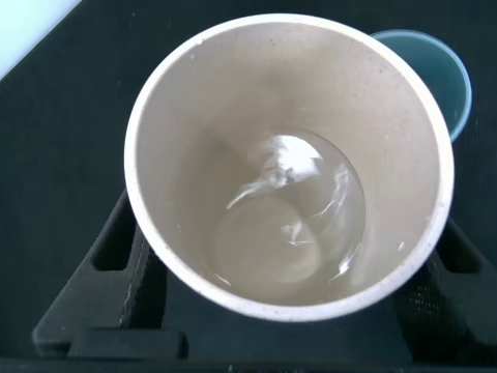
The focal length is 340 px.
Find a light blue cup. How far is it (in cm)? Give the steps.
Pixel: (435, 61)
Edge pixels: (403, 30), (468, 115)
Size in pixels = sqrt((468 - 403)**2 + (115 - 30)**2) = 107 px
Real size ~ 5.4 cm
Distance = focal length * real size / size in pixels = 340 * 5.4 / 107 = 17.2 cm
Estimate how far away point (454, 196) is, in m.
0.24
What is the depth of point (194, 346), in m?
0.28
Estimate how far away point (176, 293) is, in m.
0.29
